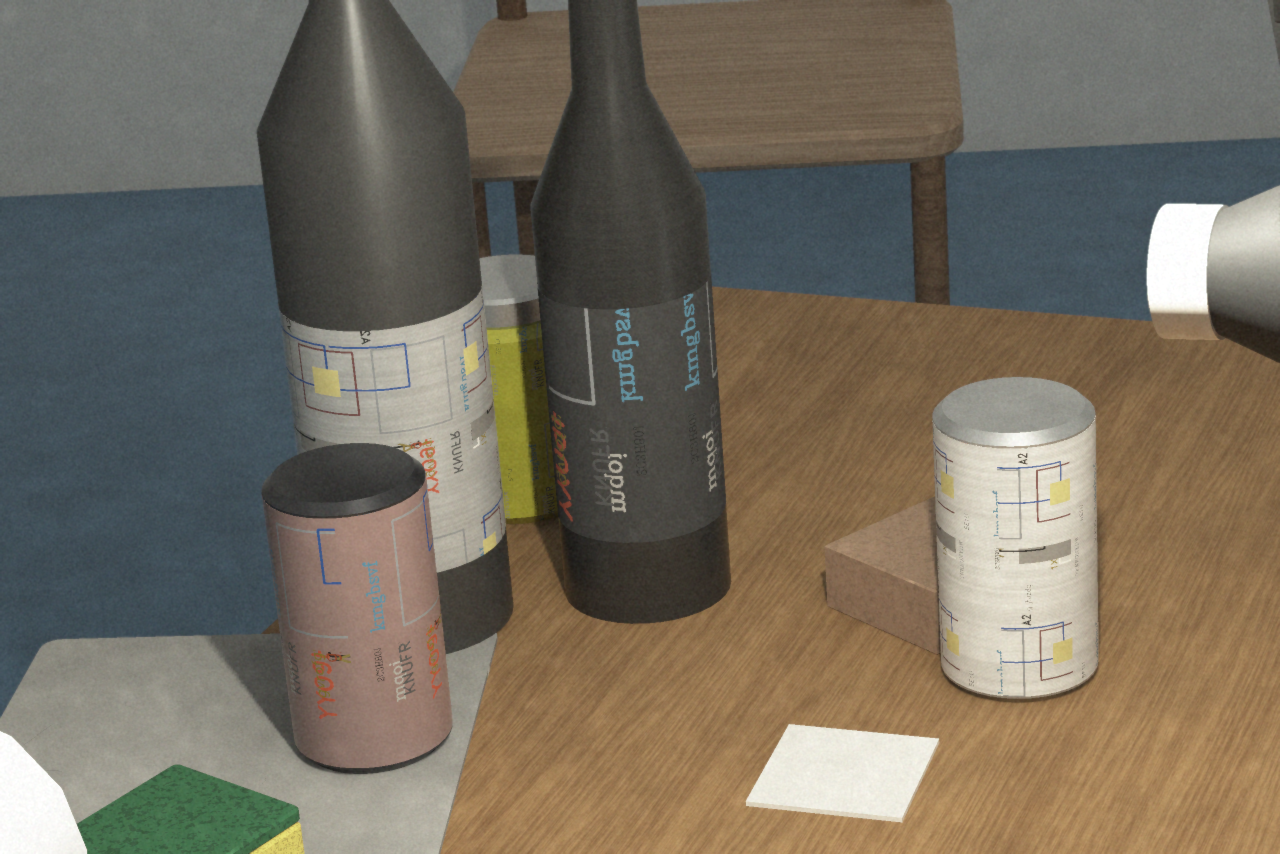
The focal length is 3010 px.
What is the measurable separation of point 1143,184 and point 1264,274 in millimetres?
3057

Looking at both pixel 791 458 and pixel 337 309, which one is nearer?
pixel 337 309

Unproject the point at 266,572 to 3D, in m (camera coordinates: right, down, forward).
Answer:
(-0.350, 0.136, 2.826)

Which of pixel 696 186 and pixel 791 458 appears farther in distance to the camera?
pixel 791 458

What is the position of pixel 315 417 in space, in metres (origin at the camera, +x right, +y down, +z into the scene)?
(-0.138, -0.004, 1.286)

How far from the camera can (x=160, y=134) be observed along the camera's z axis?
3879mm

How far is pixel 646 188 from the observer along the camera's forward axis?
1.269 meters

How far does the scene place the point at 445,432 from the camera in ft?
4.216

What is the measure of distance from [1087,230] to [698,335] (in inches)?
89.75

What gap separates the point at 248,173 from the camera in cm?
389.2

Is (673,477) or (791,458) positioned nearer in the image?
(673,477)

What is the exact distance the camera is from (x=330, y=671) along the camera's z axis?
1.208 metres

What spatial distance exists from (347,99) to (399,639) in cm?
22.1

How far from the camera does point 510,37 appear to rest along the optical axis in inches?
108.85

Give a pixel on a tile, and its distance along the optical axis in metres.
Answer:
[844, 773], 1.202 metres

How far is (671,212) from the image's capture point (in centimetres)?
127.3

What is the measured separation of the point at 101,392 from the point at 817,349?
1.784 m

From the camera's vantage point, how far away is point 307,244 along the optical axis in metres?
1.250
